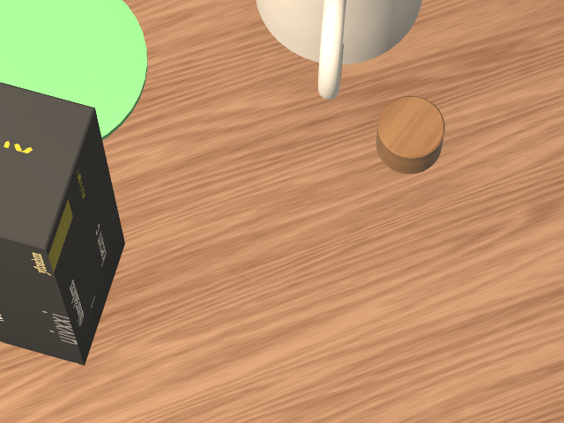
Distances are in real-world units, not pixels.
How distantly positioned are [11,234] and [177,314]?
0.179 metres

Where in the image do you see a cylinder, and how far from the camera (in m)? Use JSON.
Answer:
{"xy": [410, 135], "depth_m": 0.998}

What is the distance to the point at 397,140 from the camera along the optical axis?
99.7cm

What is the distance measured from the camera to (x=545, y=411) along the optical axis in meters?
0.977

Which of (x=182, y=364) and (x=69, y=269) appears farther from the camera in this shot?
(x=182, y=364)

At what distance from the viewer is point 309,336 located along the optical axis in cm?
98.9

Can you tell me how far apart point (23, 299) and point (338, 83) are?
17.8 centimetres

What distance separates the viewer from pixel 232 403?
97.8cm

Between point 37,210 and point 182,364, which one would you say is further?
point 182,364

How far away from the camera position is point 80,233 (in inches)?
34.92

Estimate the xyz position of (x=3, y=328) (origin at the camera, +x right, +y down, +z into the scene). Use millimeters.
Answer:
(-125, 52, 961)

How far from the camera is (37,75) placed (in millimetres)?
1029

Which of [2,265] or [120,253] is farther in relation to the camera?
[120,253]

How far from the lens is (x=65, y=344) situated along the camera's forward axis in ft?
3.136

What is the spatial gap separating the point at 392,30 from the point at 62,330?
0.218 m

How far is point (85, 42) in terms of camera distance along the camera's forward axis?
3.393 ft

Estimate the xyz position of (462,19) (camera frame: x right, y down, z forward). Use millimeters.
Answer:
(88, -93, 1042)

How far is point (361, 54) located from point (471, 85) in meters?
0.055
